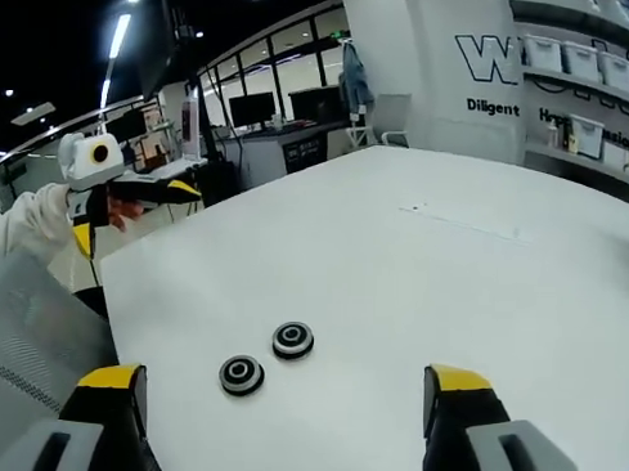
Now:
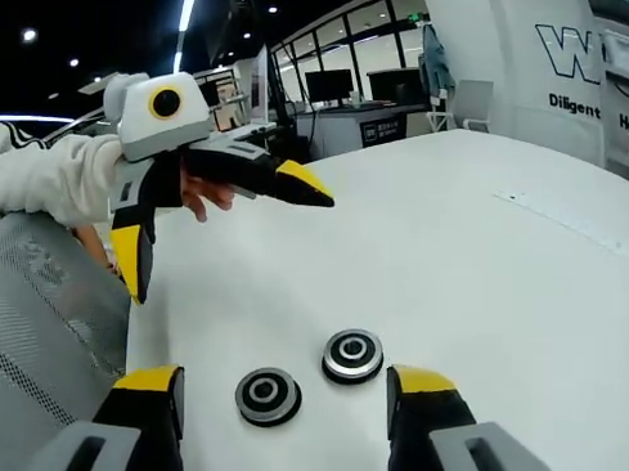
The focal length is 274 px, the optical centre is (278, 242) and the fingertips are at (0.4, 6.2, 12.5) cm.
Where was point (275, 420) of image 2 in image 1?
[248, 388]
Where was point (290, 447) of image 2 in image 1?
[261, 408]
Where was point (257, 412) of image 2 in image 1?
[235, 384]
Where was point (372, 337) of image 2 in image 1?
[303, 326]
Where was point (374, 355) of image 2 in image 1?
[307, 337]
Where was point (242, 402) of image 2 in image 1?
[224, 379]
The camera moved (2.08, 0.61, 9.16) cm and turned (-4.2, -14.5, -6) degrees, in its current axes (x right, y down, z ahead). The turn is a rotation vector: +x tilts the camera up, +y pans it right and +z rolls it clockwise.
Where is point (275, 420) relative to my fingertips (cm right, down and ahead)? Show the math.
Same point in image 1: (248, 388)
Lens distortion: too large to triangulate
Depth by eye ≈ 14.2 cm
Right of the camera ≈ -0.2 cm
Down from the camera ≈ 10.9 cm
From the fingertips = (right, down, depth) - fingertips = (-0.2, 10.9, 14.2) - (0.4, 6.2, 12.5) = (-0.6, 4.7, 1.7) cm
Is that point where the fingertips would close? no
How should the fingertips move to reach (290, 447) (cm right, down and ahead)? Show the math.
Same point in image 1: (261, 408)
Lens distortion: too large to triangulate
Depth by eye ≈ 13.5 cm
Right of the camera ≈ 0.7 cm
Down from the camera ≈ 12.7 cm
From the fingertips = (right, down, depth) - fingertips = (0.7, 12.7, 13.5) - (0.4, 6.2, 12.5) = (0.3, 6.5, 1.0) cm
Is that point where the fingertips would close? no
